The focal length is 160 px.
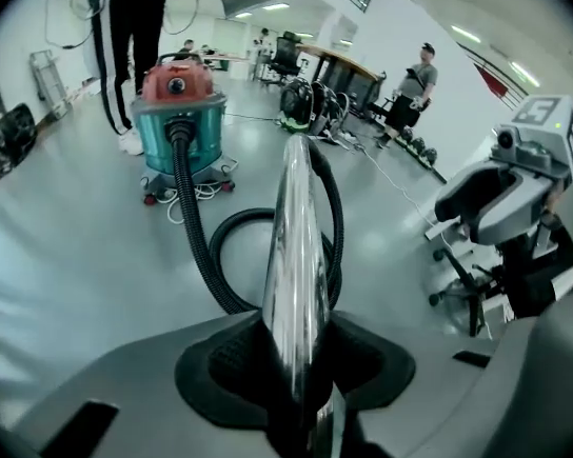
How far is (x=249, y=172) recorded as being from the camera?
773 millimetres

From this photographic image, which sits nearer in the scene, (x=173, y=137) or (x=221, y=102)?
(x=173, y=137)

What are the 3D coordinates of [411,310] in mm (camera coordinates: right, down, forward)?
(551, 358, 543)

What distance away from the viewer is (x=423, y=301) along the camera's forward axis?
1.925 feet

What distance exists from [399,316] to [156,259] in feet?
2.992

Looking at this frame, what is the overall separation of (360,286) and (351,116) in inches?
147.44

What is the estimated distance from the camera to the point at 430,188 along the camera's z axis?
174.2 centimetres

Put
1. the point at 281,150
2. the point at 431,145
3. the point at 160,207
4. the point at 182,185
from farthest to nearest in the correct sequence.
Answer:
the point at 431,145 > the point at 281,150 > the point at 160,207 > the point at 182,185

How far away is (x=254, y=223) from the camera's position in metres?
0.598

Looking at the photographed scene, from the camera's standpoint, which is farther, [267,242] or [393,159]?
[393,159]

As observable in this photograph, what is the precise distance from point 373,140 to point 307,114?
1654mm

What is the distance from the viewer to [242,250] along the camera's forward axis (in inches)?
20.55

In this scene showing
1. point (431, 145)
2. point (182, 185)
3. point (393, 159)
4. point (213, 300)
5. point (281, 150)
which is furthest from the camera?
point (431, 145)

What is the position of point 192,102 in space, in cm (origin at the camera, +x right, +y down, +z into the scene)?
(-26.9, -36.0, 34.9)

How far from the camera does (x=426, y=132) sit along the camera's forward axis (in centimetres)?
255.2

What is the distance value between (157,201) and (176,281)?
0.342 metres

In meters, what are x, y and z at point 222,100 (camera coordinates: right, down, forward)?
(-0.218, -0.436, 0.439)

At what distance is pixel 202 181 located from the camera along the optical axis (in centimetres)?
59.0

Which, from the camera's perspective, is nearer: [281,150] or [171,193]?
[171,193]

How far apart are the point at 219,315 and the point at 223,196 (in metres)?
0.456

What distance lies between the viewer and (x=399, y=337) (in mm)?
458

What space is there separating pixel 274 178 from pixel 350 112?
3757 millimetres

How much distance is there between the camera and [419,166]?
2352 millimetres
